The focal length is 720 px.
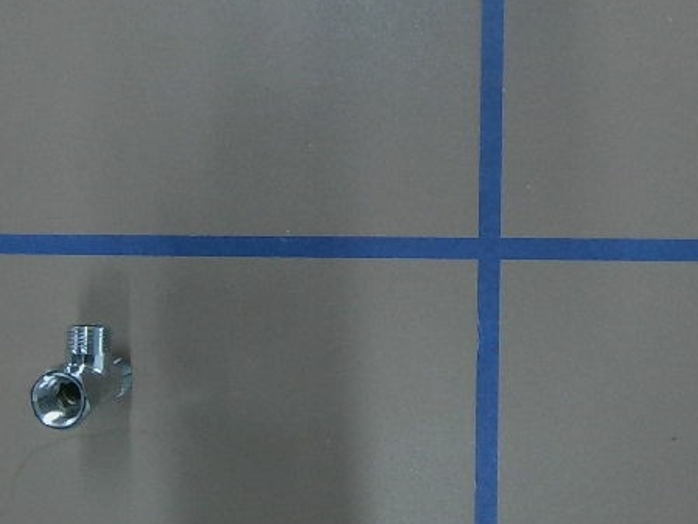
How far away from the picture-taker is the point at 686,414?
33.7 cm

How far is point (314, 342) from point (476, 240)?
90 mm

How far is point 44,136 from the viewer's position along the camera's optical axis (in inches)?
13.69

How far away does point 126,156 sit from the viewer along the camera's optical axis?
0.35 metres

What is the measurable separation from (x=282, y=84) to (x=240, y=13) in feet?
0.13

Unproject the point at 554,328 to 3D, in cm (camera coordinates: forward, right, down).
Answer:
(33.9, 9.4, 3.1)

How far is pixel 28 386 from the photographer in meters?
0.35

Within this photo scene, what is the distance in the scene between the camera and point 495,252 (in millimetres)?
339

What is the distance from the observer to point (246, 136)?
0.34 m

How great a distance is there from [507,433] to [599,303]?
7.3 centimetres

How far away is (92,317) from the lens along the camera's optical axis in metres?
0.35

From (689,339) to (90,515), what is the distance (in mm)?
295

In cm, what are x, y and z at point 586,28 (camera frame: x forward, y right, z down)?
(33.5, 10.9, -10.7)

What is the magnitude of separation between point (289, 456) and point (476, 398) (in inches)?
3.63

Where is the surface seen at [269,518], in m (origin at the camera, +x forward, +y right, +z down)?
(0.347, -0.038, 0.123)

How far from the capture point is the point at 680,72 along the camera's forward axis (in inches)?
13.13

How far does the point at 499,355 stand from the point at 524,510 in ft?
0.24

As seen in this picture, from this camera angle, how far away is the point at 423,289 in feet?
1.12
